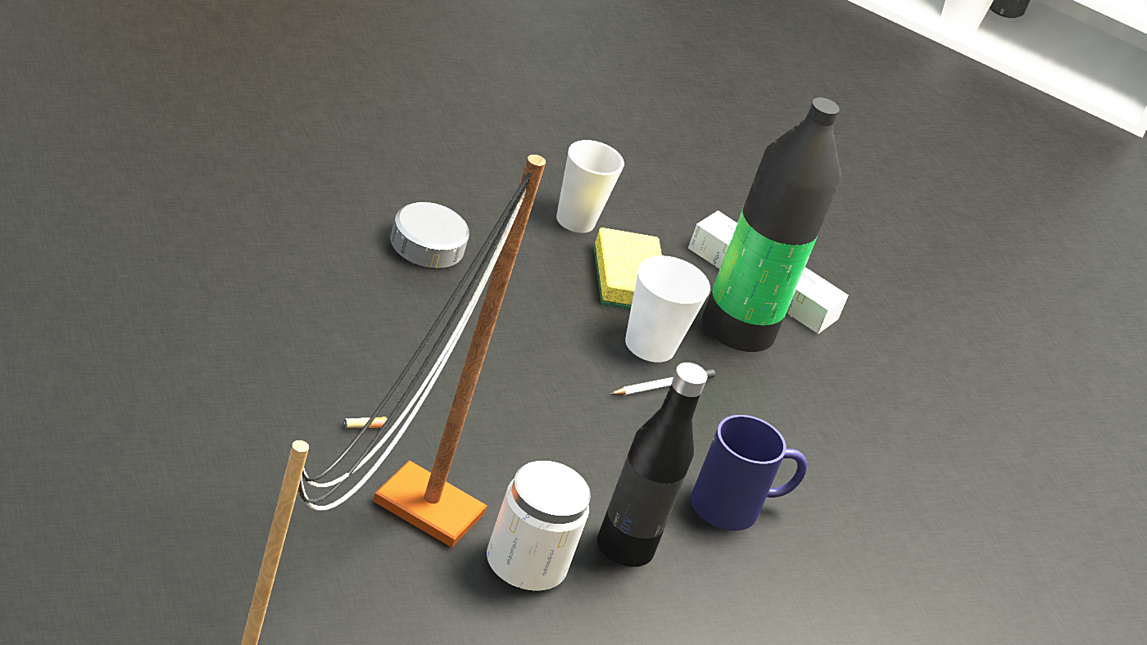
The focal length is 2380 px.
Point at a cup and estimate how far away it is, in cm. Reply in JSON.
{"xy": [587, 184], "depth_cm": 274.0}
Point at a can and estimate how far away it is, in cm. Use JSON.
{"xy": [429, 235], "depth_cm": 265.0}
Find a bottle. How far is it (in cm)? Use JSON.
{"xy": [653, 474], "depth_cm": 229.3}
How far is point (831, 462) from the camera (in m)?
2.582
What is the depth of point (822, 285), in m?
2.772
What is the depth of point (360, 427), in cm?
241.7
